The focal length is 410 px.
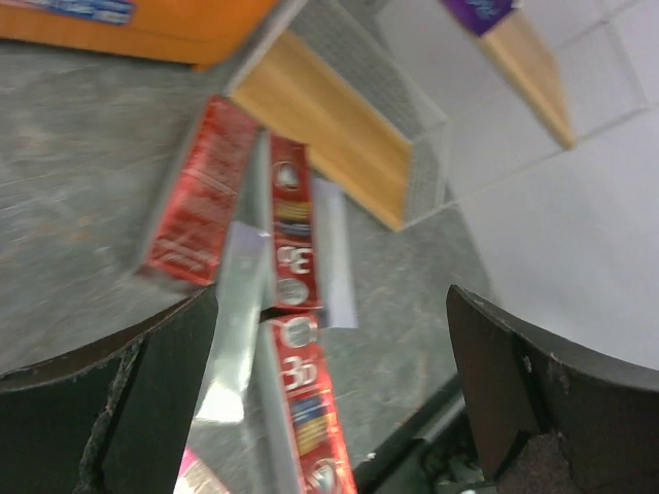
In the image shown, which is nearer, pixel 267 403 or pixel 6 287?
pixel 6 287

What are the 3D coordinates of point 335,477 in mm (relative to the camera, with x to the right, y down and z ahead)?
(0, 202, 354)

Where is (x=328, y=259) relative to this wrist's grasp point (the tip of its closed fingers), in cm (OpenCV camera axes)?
(-0.5, -0.7, 28.1)

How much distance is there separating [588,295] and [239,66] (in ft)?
2.152

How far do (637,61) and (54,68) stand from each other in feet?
2.380

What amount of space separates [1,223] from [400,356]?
428 mm

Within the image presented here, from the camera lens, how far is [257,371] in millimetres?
367

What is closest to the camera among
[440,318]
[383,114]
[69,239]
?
[69,239]

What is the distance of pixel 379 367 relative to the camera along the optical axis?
488 millimetres

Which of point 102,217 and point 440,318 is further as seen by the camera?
point 440,318

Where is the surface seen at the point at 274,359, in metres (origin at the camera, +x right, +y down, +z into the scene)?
(-0.054, 0.098, 0.354)

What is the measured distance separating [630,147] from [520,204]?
0.178 metres

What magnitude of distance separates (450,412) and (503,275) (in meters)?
0.322

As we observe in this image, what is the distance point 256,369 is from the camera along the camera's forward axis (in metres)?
0.369

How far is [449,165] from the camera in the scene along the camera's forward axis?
0.775m

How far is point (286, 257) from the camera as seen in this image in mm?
403

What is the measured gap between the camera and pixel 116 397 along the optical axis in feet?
0.269

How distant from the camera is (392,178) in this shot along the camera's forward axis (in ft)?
2.030

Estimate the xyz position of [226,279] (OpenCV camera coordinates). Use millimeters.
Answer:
(-93, 26, 343)

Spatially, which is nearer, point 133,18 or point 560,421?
point 560,421

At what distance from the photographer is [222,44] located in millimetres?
408

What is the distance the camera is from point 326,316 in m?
0.405

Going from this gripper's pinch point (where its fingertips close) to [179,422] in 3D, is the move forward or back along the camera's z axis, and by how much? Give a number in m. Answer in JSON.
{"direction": "back", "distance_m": 0.034}

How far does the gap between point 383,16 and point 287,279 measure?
2.128 feet

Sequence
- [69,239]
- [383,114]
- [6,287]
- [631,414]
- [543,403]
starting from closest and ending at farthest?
1. [631,414]
2. [543,403]
3. [6,287]
4. [69,239]
5. [383,114]

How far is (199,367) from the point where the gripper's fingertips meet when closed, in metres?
0.051

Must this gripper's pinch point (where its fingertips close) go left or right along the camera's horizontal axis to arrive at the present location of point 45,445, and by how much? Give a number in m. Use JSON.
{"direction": "left", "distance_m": 0.043}
